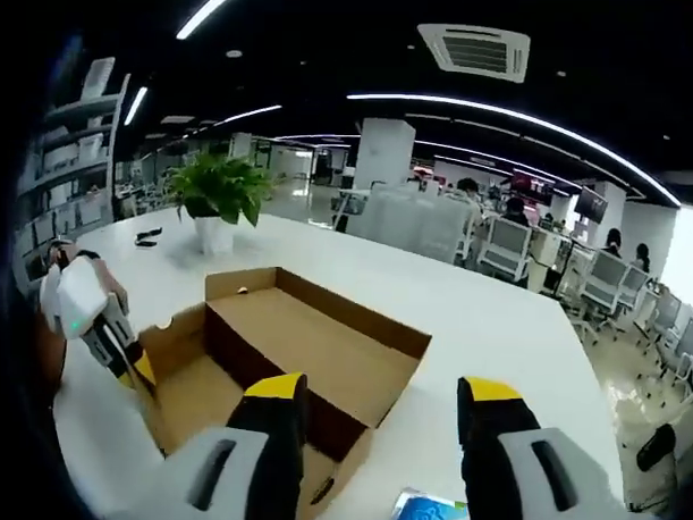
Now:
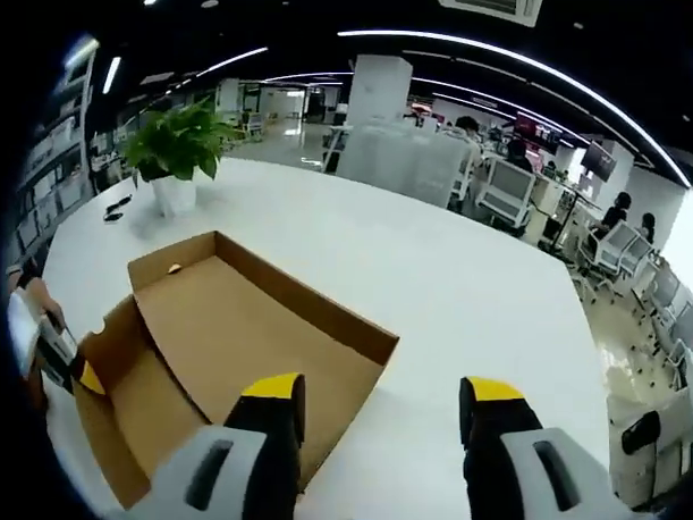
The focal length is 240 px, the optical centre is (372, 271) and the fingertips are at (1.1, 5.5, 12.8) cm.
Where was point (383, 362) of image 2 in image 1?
[419, 356]
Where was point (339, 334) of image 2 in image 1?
[383, 338]
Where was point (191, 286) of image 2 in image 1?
[260, 305]
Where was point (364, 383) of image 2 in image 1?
[403, 373]
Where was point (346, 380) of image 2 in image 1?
[387, 373]
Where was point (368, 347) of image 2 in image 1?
[406, 345]
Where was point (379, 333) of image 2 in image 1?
[415, 333]
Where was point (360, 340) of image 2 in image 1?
[399, 340]
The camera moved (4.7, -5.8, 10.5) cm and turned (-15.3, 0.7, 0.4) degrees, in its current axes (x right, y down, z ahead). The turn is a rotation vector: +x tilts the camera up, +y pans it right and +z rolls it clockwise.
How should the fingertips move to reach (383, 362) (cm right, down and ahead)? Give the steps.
Match in image 1: (419, 356)
Lens distortion: small
With the camera's turn undone = (419, 356) rotated by (15.3, -0.7, -0.4) degrees = (414, 288)
Parallax in y = 288 - 362 = -74 px
Pixels from centre = 288 - 271 = 17 px
Depth = (focal length * move down - pixels from centre * move ahead) / parallax = (240 * (-5.8) - 17 * 10.5) / (-74) = (-1392 - 178.5) / (-74) = -1570.5 / (-74) = 21.2 cm
Right of the camera ≈ 1.1 cm
Down from the camera ≈ 8.5 cm
From the fingertips = (right, down, depth) - fingertips = (1.1, 8.5, 21.2) - (1.1, 5.5, 12.8) = (0.0, 3.0, 8.4) cm
Would closing now pinch that exact spot? no
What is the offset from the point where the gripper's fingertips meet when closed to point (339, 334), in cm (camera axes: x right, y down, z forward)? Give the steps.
Match in image 1: (383, 338)
Lens distortion: small
With the camera's turn undone = (383, 338) rotated by (15.3, -0.7, -0.4) degrees = (380, 272)
Parallax in y = 272 - 334 = -62 px
Pixels from centre = 272 - 271 = 1 px
Depth = (focal length * move down - pixels from centre * move ahead) / parallax = (240 * (-5.8) - 1 * 10.5) / (-62) = (-1392 - 10.5) / (-62) = -1402.5 / (-62) = 22.6 cm
Right of the camera ≈ -3.2 cm
Down from the camera ≈ 6.1 cm
From the fingertips = (right, down, depth) - fingertips = (-3.2, 6.1, 22.6) - (1.1, 5.5, 12.8) = (-4.3, 0.6, 9.8) cm
Would closing now pinch that exact spot? no
